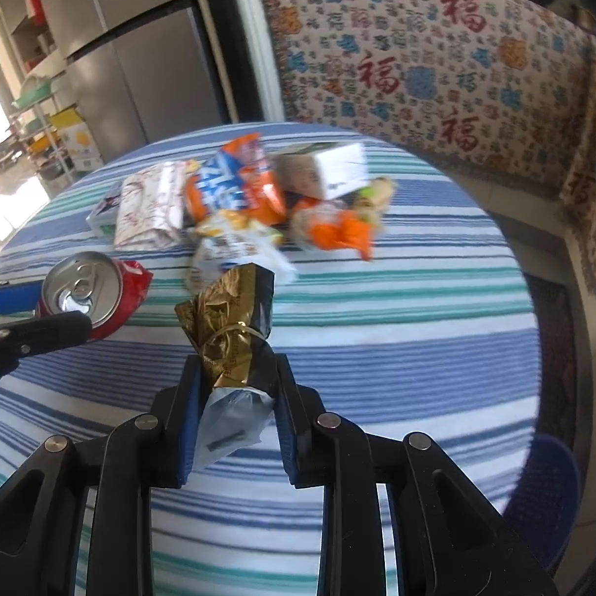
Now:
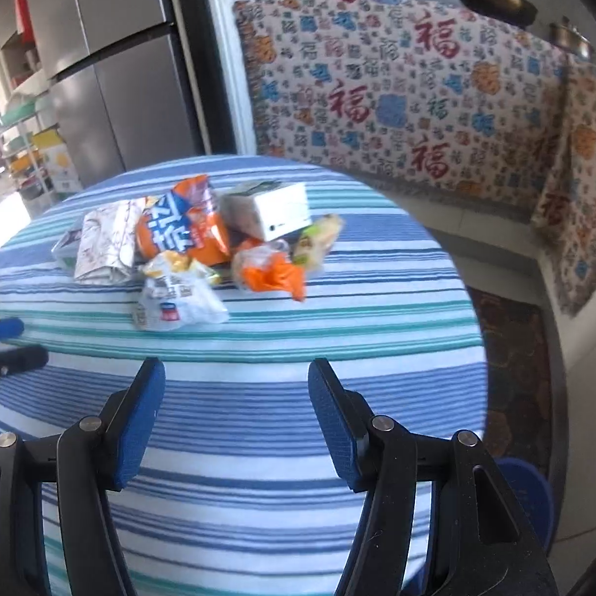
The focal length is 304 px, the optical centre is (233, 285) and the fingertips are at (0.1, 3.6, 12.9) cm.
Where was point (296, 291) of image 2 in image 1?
[365, 249]
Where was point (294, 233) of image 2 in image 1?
[350, 195]
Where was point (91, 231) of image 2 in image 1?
[132, 195]
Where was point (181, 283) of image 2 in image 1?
[245, 241]
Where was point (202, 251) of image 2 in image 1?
[256, 211]
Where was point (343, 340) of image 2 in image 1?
[408, 303]
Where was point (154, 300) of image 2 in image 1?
[214, 261]
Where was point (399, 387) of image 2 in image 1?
[463, 350]
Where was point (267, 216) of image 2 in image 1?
[327, 174]
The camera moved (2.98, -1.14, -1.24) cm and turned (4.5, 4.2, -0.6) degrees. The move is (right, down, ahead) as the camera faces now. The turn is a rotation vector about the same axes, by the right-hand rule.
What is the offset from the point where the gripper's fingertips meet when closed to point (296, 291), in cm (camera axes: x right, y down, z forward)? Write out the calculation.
Match in image 1: (365, 249)
Lens distortion: too large to triangulate
Depth ~ 20.3 cm
Right of the camera = (x - centre x) * depth / focal length = (296 - 233) * 20.3 / 304 = 4.2 cm
Down from the camera = (y - centre y) * depth / focal length = (291 - 285) * 20.3 / 304 = 0.4 cm
Offset = (right, down, depth) - fingertips = (4.2, 0.4, 20.3) - (0.1, 3.6, 12.9) = (4.1, -3.2, 7.4) cm
Between the fingers? no
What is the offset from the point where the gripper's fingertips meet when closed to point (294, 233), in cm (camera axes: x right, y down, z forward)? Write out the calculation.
Match in image 1: (350, 195)
Lens distortion: too large to triangulate
Depth ~ 26.0 cm
Right of the camera ~ 5.4 cm
Down from the camera ~ -4.5 cm
Offset = (right, down, depth) - fingertips = (5.4, -4.5, 26.0) - (0.1, 3.6, 12.9) = (5.3, -8.1, 13.1) cm
Between the fingers? no
